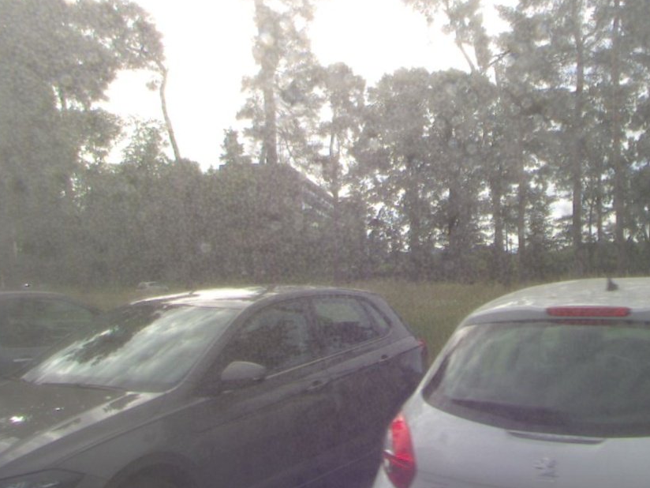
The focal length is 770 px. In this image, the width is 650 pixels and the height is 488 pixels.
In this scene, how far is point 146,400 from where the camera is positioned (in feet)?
12.9

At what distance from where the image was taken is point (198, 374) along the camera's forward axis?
13.7 feet

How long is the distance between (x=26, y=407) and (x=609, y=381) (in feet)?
9.39

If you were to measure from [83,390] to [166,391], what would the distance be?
0.58 m

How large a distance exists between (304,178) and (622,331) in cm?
5881

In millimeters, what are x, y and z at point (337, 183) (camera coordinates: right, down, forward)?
(852, -3990, 54588)

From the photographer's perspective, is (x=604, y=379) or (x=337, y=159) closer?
(x=604, y=379)

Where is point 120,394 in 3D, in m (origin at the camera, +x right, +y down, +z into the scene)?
(-1.04, 0.74, 3.98)

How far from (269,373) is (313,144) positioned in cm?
5864

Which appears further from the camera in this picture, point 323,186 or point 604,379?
point 323,186

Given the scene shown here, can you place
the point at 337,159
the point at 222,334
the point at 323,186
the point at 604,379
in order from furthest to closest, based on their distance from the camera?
the point at 323,186 > the point at 337,159 > the point at 222,334 > the point at 604,379

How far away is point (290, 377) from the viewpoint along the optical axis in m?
4.61

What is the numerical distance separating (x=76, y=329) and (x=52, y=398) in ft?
4.10

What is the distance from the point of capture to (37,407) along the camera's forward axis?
13.0 feet

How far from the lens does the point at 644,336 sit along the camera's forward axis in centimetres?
265

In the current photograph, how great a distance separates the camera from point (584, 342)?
2.72m

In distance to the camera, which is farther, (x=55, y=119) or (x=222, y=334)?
(x=55, y=119)

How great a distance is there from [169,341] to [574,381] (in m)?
3.69

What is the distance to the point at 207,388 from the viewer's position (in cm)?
412

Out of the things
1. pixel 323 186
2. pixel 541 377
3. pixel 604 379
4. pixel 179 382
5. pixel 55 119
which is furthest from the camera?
pixel 323 186

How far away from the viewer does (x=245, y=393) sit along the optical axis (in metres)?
4.39

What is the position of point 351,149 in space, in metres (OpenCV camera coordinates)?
(1.91, -6.35, 55.16)

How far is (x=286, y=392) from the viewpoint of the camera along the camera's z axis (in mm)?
4572
